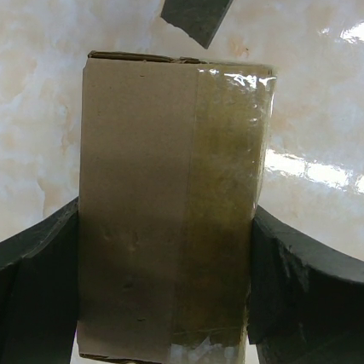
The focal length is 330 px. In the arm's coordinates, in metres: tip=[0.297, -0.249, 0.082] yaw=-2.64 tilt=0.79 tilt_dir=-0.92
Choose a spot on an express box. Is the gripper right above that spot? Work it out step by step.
Express box: at (171, 210)
Spot straight below the gripper: (160, 202)
Error right in the picture ≈ 0.010 m
Error up in the picture ≈ 0.005 m (measured parallel to the ground, though from here the point appears below the landing spot)
Picture right, in the arm's axes = (cos(yaw), sin(yaw)) = (cos(-2.64), sin(-2.64)) = (-0.877, -0.481)
Picture up, in the arm's axes = (-sin(yaw), cos(yaw)) = (0.481, -0.877)
Move = error right × picture right + error up × picture up = 0.010 × (-0.877, -0.481) + 0.005 × (0.481, -0.877) = (-0.006, -0.009) m
New position = tip + move = (0.297, -0.249) + (-0.006, -0.009) = (0.291, -0.258) m
Length of the move = √((-0.006)² + (-0.009)²) = 0.011 m
Lined up (within 0.02 m)? 0.011 < 0.02, so yes
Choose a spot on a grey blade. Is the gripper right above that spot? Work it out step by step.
Grey blade: at (197, 10)
Spot straight below the gripper: (160, 202)
Error right in the picture ≈ 0.018 m
Error up in the picture ≈ 0.064 m
Picture right, in the arm's axes = (cos(yaw), sin(yaw)) = (cos(-2.64), sin(-2.64)) = (-0.877, -0.481)
Picture up, in the arm's axes = (-sin(yaw), cos(yaw)) = (0.481, -0.877)
Move = error right × picture right + error up × picture up = 0.018 × (-0.877, -0.481) + 0.064 × (0.481, -0.877) = (0.015, -0.065) m
New position = tip + move = (0.297, -0.249) + (0.015, -0.065) = (0.312, -0.314) m
Length of the move = √(0.015² + (-0.065)²) = 0.067 m
Lined up (within 0.02 m)? 0.067 ≥ 0.02, so no
